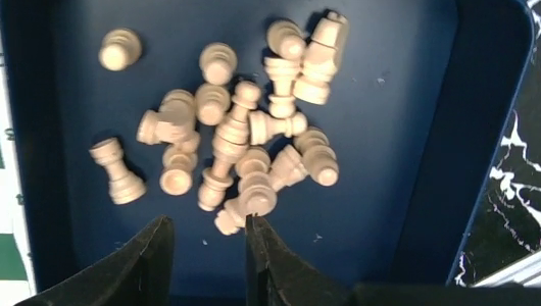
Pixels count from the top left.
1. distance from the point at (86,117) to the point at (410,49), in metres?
0.158 m
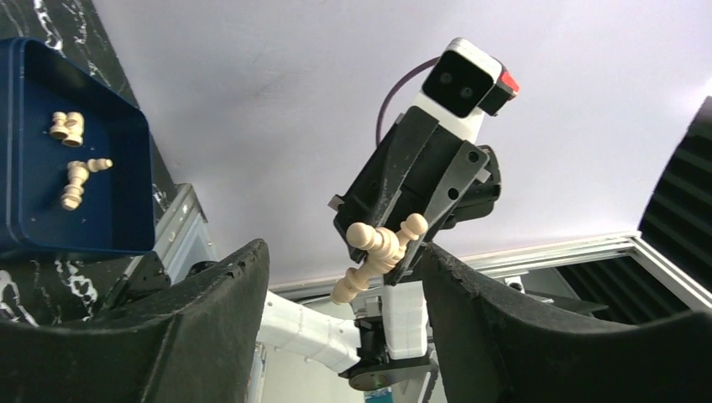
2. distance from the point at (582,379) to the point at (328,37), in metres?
0.583 m
